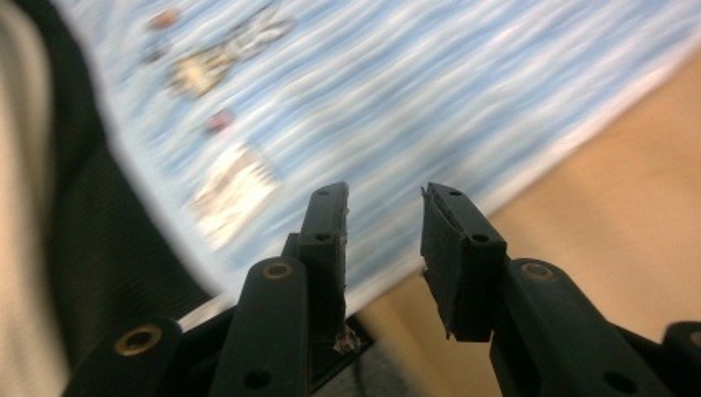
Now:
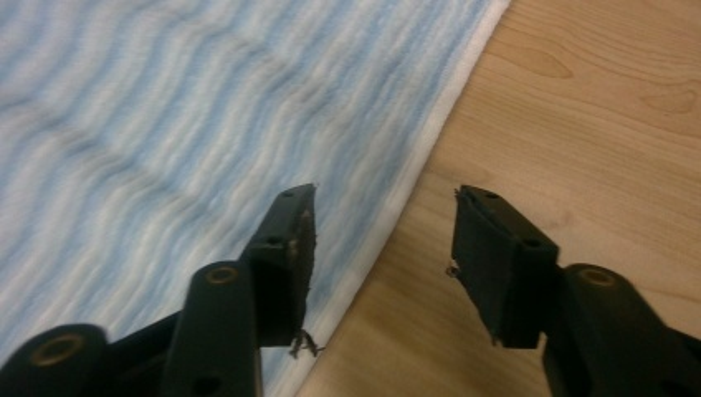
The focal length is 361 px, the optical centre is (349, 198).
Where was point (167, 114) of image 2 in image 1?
out of view
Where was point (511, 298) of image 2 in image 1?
on the gripper
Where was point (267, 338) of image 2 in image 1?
on the gripper
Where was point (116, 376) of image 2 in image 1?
on the gripper
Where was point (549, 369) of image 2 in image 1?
on the gripper
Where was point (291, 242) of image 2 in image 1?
on the gripper
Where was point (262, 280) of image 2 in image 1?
on the gripper
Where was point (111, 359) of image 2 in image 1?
on the gripper
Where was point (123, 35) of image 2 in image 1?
out of view
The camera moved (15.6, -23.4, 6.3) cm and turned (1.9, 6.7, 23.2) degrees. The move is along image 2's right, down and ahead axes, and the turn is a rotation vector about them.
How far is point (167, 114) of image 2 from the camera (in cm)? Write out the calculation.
Match in image 1: out of view, so can't triangulate
Depth by eye ~ 15.1 cm
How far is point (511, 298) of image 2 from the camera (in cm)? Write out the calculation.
Match in image 1: it moves with the camera, so can't triangulate
Depth by eye ~ 7.2 cm
